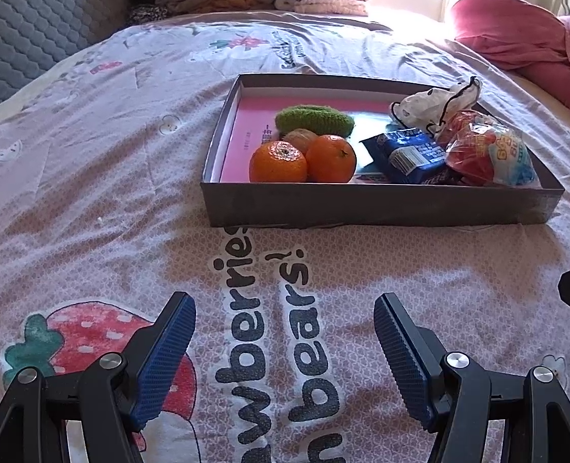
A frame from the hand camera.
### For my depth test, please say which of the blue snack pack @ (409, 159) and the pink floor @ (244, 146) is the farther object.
the pink floor

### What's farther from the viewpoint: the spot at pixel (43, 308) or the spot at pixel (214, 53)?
the spot at pixel (214, 53)

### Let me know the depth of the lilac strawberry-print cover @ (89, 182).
approximately 0.230 m

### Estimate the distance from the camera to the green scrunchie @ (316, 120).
approximately 0.240 m

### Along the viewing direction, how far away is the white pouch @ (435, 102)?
approximately 0.251 m

